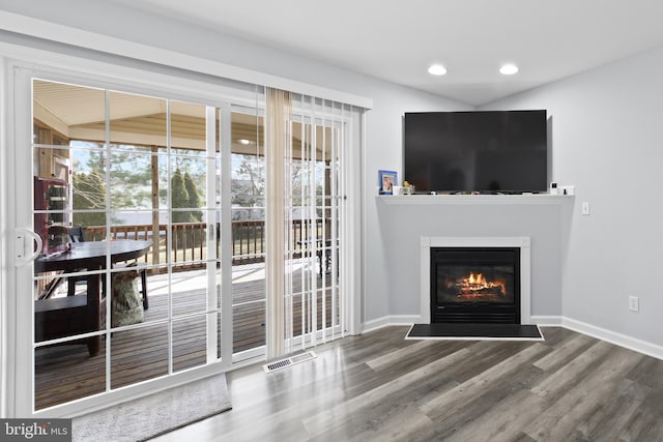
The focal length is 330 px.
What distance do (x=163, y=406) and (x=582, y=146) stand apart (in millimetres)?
4013

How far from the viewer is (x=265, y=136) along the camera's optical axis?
8.53 ft

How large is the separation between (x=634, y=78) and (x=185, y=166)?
366cm

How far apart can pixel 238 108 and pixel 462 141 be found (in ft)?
7.27

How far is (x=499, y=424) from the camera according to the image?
187 cm

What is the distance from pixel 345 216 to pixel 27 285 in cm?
227

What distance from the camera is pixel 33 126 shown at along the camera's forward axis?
6.21 feet

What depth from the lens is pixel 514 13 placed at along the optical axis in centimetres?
217

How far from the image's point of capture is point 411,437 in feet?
5.82

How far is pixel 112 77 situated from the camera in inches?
81.1

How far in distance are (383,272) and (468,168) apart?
138 centimetres

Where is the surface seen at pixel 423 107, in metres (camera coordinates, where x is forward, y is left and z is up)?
(3.61, -0.99, 1.23)

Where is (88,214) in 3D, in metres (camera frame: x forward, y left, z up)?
(2.05, 1.49, 0.04)

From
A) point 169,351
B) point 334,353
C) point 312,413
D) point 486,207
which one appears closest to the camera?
point 312,413

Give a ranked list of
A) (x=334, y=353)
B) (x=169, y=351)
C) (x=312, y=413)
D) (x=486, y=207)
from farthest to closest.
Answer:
(x=486, y=207)
(x=334, y=353)
(x=169, y=351)
(x=312, y=413)

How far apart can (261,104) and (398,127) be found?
1496 millimetres

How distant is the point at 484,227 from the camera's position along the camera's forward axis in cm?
343

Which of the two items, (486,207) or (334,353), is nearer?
(334,353)

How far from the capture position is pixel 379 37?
8.18 ft

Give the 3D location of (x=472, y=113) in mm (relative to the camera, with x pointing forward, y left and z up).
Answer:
(3412, -1441, 1098)

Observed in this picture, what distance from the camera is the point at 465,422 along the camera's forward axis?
1.89m

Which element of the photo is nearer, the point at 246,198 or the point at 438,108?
the point at 246,198

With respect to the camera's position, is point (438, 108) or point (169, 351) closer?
point (169, 351)
